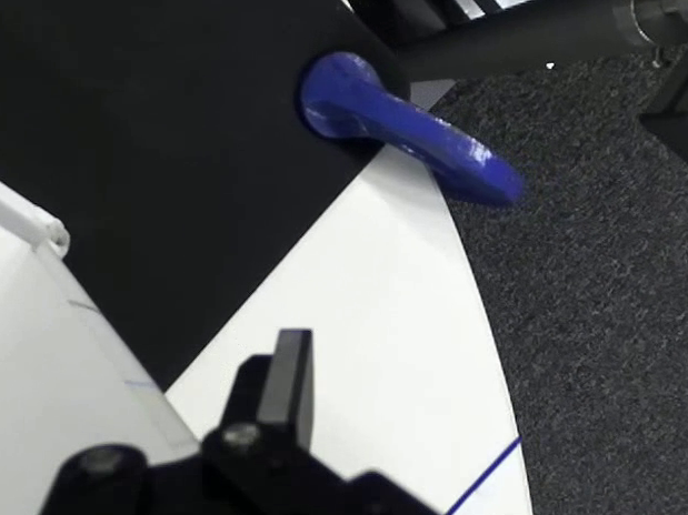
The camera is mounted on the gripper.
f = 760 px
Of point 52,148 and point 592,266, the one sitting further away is point 592,266.
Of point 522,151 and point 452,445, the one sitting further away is point 522,151.
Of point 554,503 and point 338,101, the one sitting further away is point 554,503.
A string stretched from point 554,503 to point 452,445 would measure 996 millimeters.
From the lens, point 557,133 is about 1073 millimeters away.
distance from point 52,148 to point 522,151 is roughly 896 millimeters
